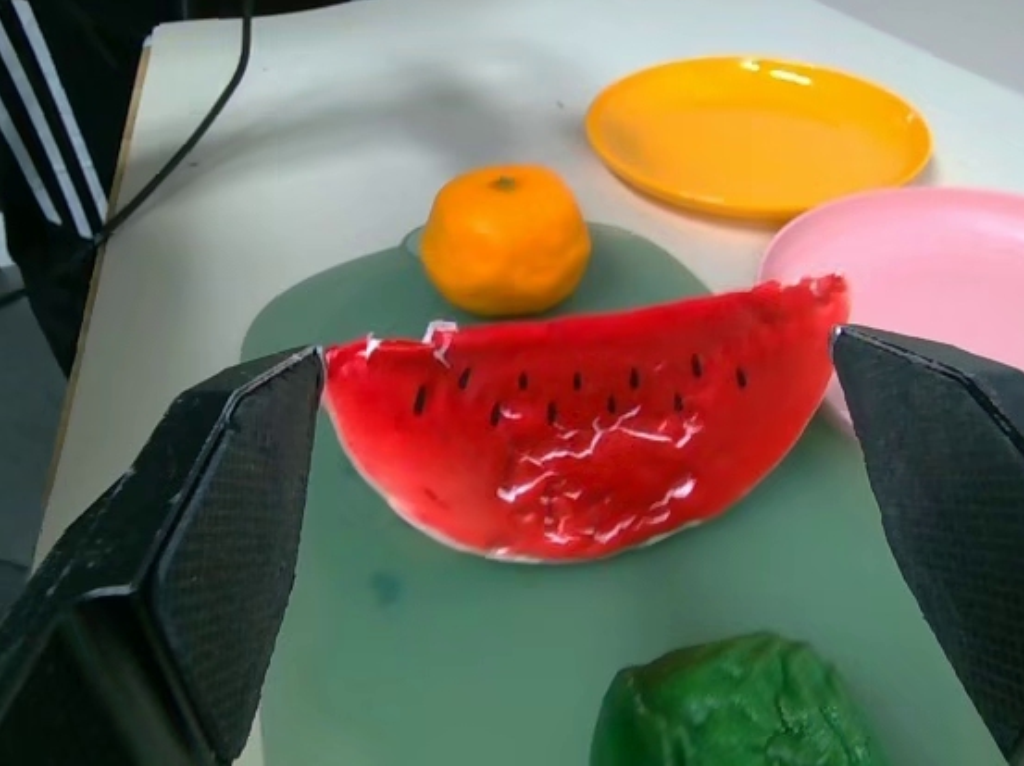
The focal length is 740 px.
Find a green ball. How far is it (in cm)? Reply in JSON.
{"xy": [739, 707], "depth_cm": 15.1}
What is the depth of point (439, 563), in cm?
23.4
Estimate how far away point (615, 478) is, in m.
0.218
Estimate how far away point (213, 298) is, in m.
0.347
